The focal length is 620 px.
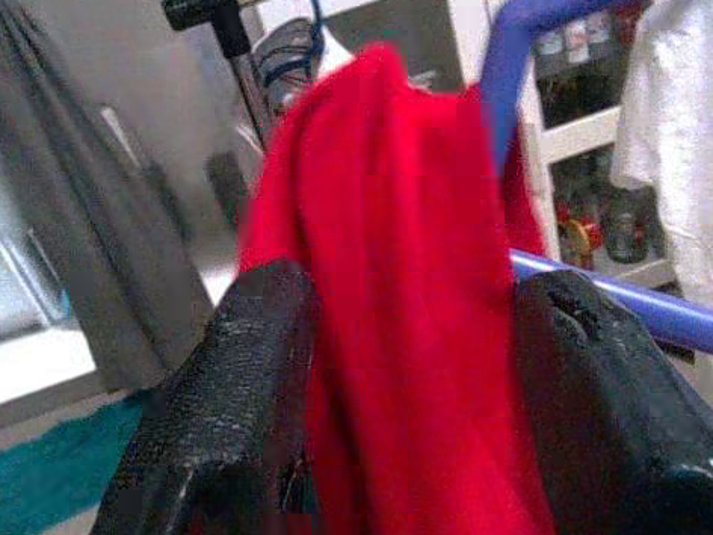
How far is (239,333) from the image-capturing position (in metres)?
0.074

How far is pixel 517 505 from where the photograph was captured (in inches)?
3.62

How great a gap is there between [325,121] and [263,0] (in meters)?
0.465

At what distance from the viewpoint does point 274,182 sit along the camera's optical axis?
0.113 m

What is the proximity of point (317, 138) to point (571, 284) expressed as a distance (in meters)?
0.051

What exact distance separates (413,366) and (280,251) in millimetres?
32

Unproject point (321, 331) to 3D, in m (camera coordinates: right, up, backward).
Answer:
(-0.006, -0.011, -0.102)

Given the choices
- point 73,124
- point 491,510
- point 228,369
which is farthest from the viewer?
point 73,124

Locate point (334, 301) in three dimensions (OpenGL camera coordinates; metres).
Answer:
(-0.004, -0.006, -0.103)

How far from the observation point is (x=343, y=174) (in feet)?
0.347

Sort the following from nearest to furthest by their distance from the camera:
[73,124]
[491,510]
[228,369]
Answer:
[228,369] → [491,510] → [73,124]

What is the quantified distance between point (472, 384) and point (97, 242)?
48.09 inches

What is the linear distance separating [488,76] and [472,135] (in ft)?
0.042

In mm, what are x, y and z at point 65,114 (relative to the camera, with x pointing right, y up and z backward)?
(-529, 279, -1105)

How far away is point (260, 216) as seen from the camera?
11.3 centimetres

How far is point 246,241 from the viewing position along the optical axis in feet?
0.376

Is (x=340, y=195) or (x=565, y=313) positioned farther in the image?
(x=340, y=195)

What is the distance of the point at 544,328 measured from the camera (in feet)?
0.272

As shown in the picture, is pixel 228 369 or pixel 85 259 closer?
pixel 228 369

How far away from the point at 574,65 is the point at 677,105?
46.7 centimetres

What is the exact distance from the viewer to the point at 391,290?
101 mm

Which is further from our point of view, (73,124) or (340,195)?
(73,124)

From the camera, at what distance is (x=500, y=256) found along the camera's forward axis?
97mm
